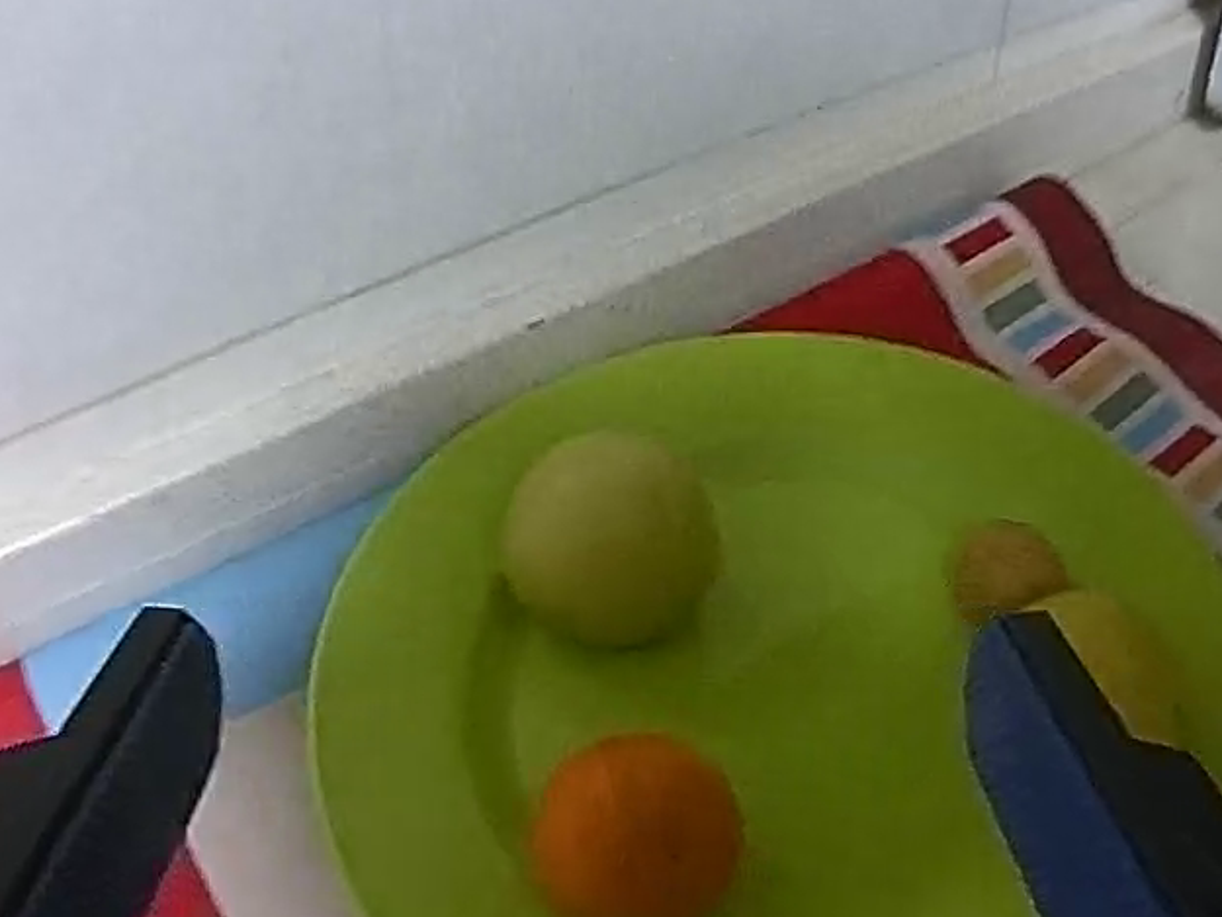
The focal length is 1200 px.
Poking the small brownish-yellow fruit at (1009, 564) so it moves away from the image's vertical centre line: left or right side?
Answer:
left
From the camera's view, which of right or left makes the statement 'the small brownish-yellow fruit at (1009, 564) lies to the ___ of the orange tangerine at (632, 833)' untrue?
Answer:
left
